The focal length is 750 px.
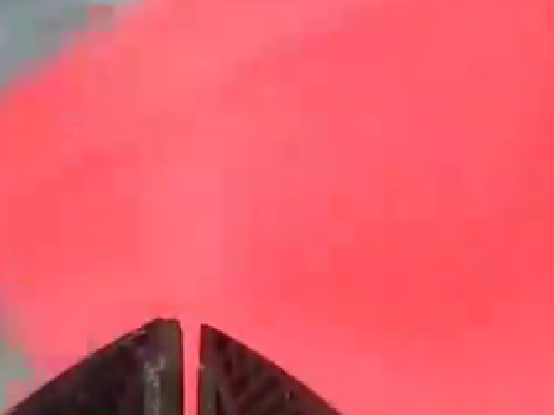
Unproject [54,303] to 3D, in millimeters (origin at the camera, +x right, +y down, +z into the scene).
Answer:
(-57, 25, 192)

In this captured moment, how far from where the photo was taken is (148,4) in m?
0.163

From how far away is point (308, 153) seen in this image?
179mm

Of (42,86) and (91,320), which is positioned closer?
(42,86)

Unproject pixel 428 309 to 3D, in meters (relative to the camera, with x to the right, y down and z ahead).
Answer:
(0.039, 0.026, 0.195)

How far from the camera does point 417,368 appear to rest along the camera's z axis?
7.90 inches

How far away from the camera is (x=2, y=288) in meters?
0.189

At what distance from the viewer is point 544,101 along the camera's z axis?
0.580 feet

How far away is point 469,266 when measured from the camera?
0.192m

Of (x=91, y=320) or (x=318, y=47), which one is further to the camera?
(x=91, y=320)

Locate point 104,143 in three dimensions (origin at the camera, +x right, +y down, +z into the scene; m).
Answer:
(-0.040, -0.015, 0.175)

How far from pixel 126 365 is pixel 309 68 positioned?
8.3cm

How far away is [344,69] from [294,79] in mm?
11

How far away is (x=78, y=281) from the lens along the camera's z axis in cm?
19.0

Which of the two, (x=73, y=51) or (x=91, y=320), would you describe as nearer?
(x=73, y=51)

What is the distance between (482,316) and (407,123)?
0.057m

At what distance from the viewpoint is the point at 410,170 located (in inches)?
7.15

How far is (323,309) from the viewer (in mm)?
187

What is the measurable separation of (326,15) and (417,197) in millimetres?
49

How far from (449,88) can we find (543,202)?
38 mm

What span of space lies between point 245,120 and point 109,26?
37 mm
